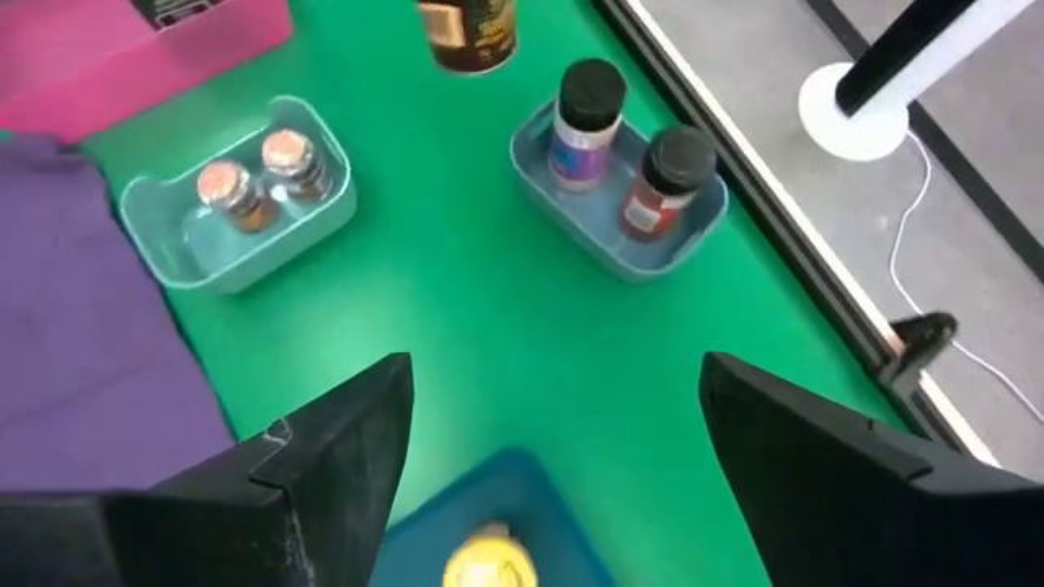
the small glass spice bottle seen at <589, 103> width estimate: 4.2 cm.
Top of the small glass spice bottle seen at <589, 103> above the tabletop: 11.5 cm.
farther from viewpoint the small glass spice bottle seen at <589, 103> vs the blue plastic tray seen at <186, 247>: The blue plastic tray.
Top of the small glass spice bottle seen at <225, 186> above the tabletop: 6.2 cm.
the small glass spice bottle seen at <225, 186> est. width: 3.4 cm.
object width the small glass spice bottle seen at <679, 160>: 4.3 cm.
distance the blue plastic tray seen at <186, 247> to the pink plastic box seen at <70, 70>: 22.0 cm.
